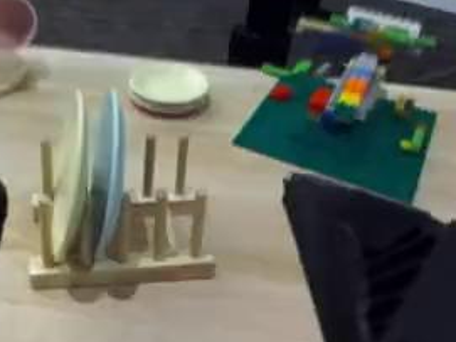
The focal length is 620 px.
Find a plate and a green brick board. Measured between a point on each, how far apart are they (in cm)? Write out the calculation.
Plate: at (110, 147), depth ~ 37.7 cm
Green brick board: at (357, 155), depth ~ 55.8 cm
Offset in the image plane ~ 21.5 cm
Depth offset = 55.8 - 37.7 = 18.1 cm
Total distance = sqrt(offset in the image plane**2 + depth offset**2) = sqrt(21.5**2 + 18.1**2) = 28.1 cm
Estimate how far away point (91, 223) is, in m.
0.399
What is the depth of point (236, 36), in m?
1.609
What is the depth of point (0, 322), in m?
0.395
